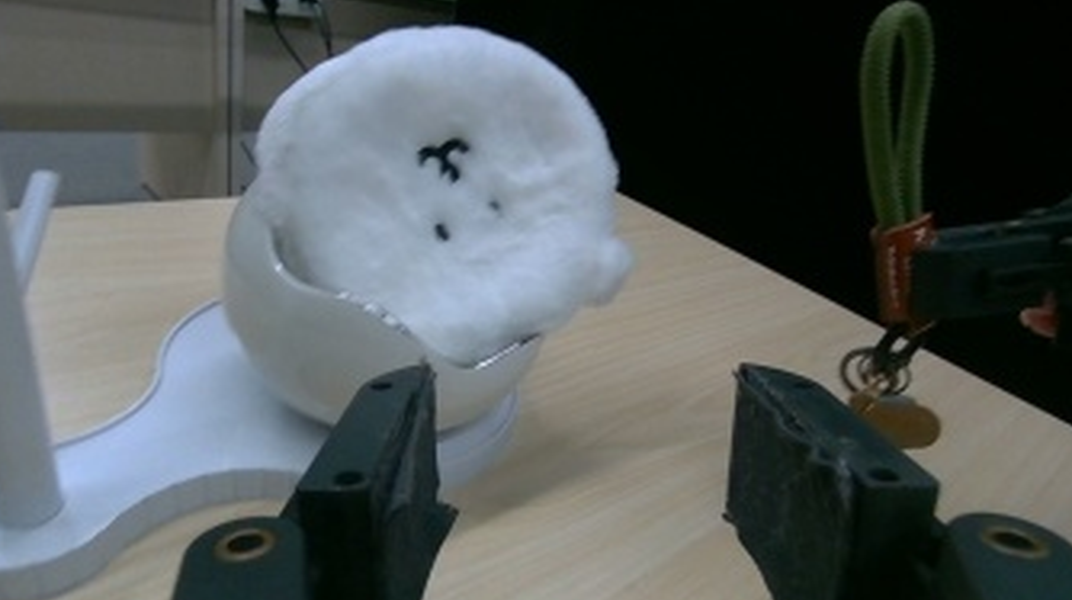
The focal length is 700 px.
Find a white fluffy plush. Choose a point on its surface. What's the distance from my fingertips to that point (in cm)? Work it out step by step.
Where the fingertips would meet: at (592, 415), depth ~ 11.4 cm
White fluffy plush: at (434, 187), depth ~ 26.9 cm
Forward = object depth - fingertip depth = 26.9 - 11.4 = 15.5 cm
Right of the fingertips ~ -4.7 cm
Down from the fingertips ~ -7.8 cm
Straight-line distance = sqrt(forward**2 + right**2 + down**2) = sqrt(15.5**2 + (-4.7)**2 + (-7.8)**2) = 18.0 cm
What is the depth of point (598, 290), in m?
0.29
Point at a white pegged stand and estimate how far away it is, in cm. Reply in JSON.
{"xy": [33, 514], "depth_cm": 22.2}
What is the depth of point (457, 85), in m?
0.27
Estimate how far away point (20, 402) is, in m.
0.20
